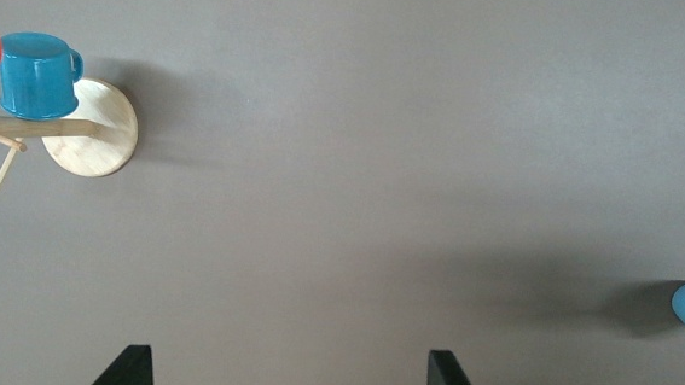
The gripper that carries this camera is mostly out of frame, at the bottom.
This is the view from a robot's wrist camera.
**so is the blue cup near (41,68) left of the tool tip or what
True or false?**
True

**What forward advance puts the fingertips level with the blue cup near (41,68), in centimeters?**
Approx. 31.6 cm

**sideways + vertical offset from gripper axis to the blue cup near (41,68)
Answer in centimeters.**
Left 26.9 cm, up 16.7 cm

